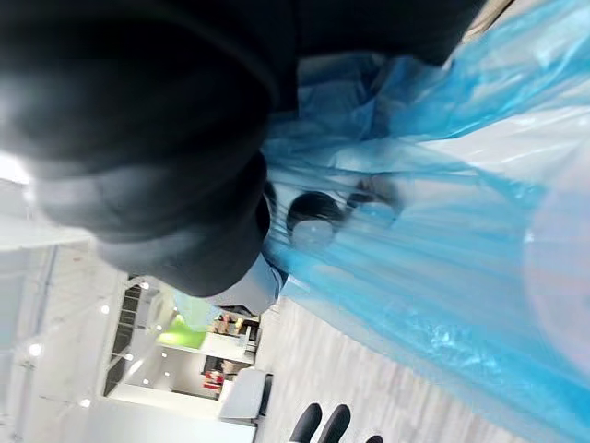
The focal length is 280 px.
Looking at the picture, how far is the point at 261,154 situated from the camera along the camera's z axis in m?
0.17

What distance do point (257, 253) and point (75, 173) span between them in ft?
0.42

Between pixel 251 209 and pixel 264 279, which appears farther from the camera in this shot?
pixel 264 279

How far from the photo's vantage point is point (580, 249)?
205 millimetres

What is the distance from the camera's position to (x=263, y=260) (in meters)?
0.23

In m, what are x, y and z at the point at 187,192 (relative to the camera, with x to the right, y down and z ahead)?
(-0.053, -0.022, 0.148)

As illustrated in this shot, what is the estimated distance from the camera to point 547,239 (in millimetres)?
216

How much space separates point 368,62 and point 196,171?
14.1 centimetres

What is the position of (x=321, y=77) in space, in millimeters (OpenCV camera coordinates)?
(24, -110, 196)

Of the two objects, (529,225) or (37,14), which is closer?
(37,14)

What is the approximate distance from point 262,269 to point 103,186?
125 mm

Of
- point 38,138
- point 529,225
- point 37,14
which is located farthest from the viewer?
point 529,225

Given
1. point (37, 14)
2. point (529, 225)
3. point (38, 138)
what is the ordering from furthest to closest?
point (529, 225), point (38, 138), point (37, 14)

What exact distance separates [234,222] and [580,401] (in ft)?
0.90

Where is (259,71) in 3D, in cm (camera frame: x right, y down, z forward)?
(-1.6, -9.2, 15.9)

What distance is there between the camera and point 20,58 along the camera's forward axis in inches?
4.53

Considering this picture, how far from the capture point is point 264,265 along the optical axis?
0.23m

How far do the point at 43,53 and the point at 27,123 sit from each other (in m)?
0.06

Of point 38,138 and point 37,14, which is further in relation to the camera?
point 38,138

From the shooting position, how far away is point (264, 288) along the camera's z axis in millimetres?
242

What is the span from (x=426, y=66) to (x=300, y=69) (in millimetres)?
88

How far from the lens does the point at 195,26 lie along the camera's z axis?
13.0 centimetres

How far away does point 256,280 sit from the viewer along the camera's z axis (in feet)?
0.76
